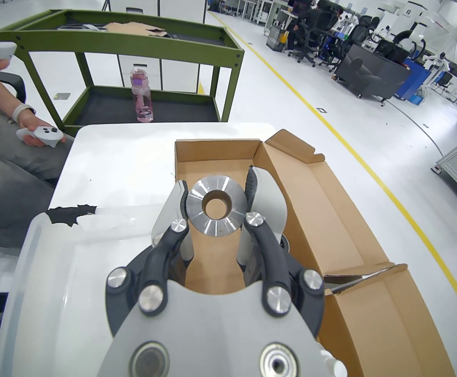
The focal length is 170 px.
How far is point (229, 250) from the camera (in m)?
0.327
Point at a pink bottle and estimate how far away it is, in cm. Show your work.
Location: (141, 95)
Endpoints: (133, 96), (150, 94)
Apparent span = √((150 − 133)² + (96 − 94)²) = 17 px
True span ≈ 7.6 cm
Depth = focal length × true span / apparent span = 170 × 7.6 / 17 = 76.0 cm
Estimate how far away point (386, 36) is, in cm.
251.1
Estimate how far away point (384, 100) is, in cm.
307.6
